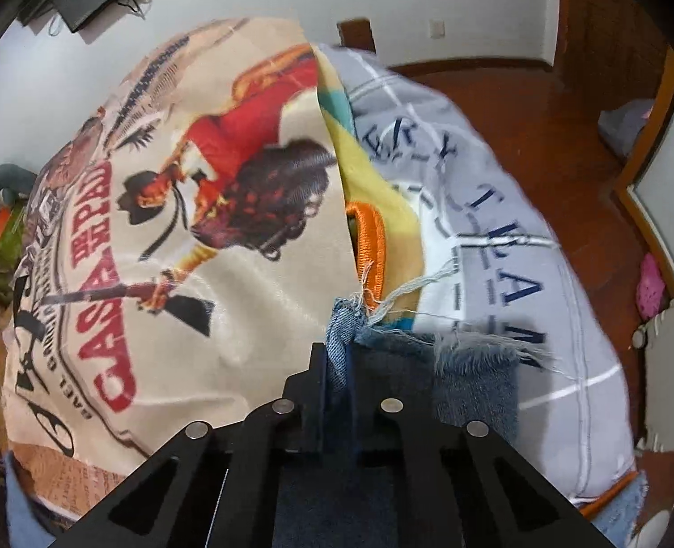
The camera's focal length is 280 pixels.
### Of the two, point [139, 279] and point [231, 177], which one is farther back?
Point [231, 177]

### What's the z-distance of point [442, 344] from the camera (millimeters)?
109 mm

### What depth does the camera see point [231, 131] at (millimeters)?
151 mm

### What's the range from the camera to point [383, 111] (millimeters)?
159 mm

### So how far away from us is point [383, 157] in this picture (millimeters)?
146 mm

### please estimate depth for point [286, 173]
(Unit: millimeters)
155 mm

